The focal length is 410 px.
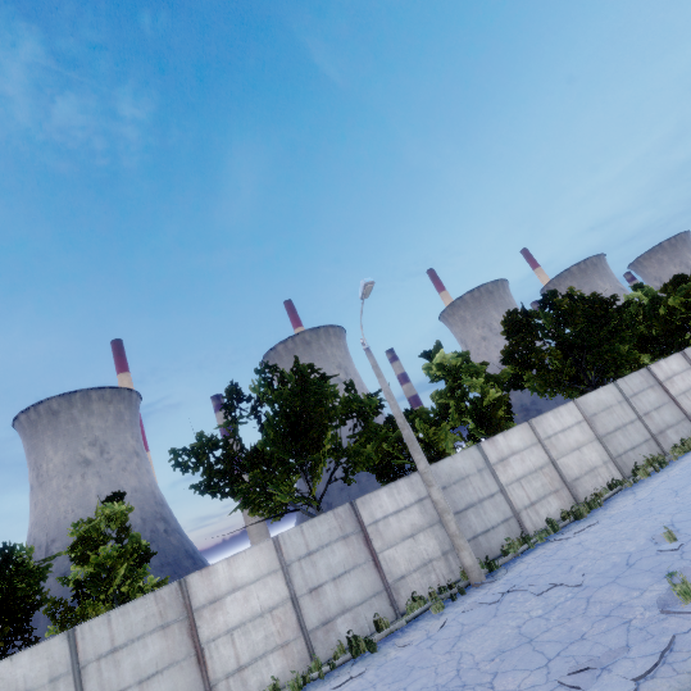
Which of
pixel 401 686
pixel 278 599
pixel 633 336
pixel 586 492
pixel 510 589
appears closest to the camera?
pixel 401 686

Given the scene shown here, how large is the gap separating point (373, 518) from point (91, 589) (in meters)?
10.8

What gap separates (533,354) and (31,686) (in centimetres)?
2574

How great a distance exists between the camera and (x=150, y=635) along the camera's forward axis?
11.5 metres

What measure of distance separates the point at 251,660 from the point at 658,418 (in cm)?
2018

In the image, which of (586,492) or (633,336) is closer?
(586,492)

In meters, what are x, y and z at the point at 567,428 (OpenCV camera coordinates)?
(9.69, 3.67, 18.54)

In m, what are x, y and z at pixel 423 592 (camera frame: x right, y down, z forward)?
(2.56, 8.20, 14.04)

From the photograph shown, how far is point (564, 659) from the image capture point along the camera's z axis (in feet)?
24.8

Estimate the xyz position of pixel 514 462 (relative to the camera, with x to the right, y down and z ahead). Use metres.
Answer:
(6.83, 4.74, 17.12)

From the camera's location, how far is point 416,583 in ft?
46.2

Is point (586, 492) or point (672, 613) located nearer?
point (672, 613)

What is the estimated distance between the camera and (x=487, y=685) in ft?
25.6

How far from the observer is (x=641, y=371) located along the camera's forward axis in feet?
70.8

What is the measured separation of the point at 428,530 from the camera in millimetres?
14964

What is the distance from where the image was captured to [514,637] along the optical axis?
9089mm

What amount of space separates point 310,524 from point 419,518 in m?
3.96

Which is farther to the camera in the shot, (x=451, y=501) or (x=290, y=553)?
(x=451, y=501)

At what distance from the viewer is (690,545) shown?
9741 millimetres

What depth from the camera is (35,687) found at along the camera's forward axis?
34.4ft

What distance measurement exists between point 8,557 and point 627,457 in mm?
25888

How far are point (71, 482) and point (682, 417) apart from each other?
90.2 metres

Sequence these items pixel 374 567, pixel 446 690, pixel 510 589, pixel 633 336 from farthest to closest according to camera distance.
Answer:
pixel 633 336 > pixel 374 567 > pixel 510 589 > pixel 446 690
